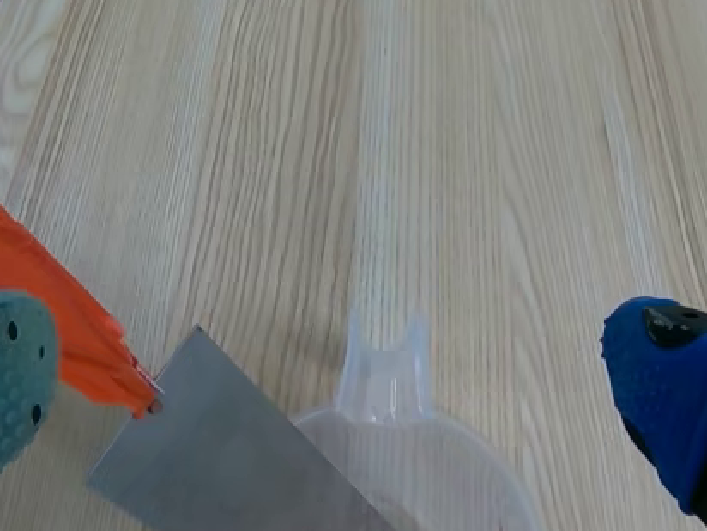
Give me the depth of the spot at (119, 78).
373 mm
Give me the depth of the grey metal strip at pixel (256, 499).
182 mm
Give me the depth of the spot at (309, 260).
325 mm
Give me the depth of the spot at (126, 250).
321 mm
